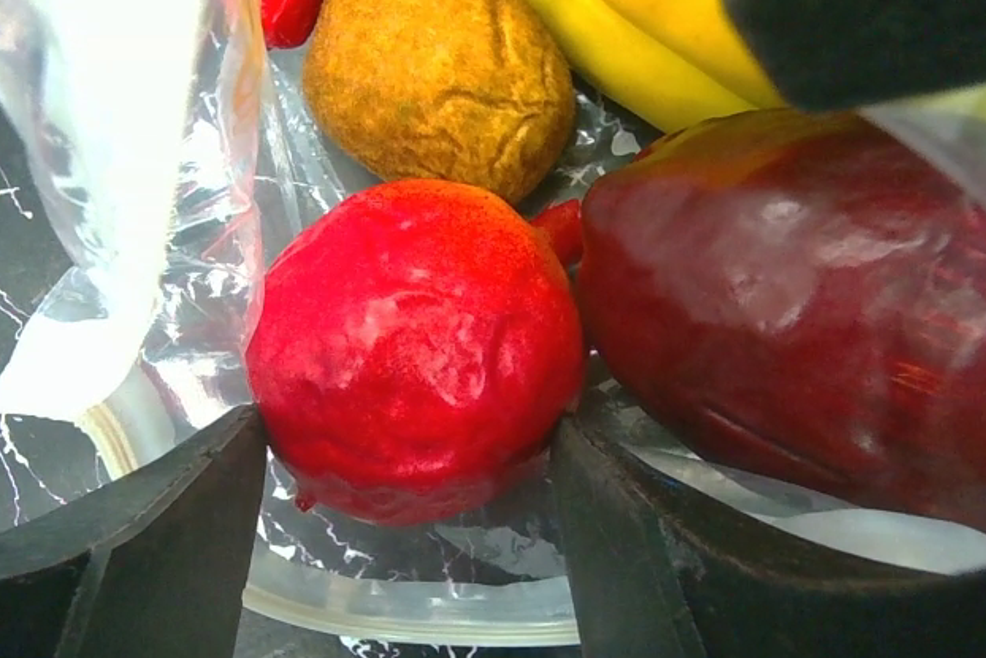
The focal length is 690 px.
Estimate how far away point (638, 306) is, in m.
0.124
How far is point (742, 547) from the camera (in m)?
0.075
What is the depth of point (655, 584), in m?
0.085
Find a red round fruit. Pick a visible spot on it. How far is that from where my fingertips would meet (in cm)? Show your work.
Where the fingertips would meet: pixel (406, 427), depth ≈ 14.9 cm
Red round fruit: pixel (417, 346), depth ≈ 11.8 cm
Ahead = object depth − fingertip depth = 11.8 − 14.9 = -3.1 cm
Right of the fingertips ≈ 0.2 cm
Down from the fingertips ≈ -1.8 cm
Distance = √(ahead² + right² + down²) = √((-3.1)² + 0.2² + (-1.8)²) = 3.6 cm
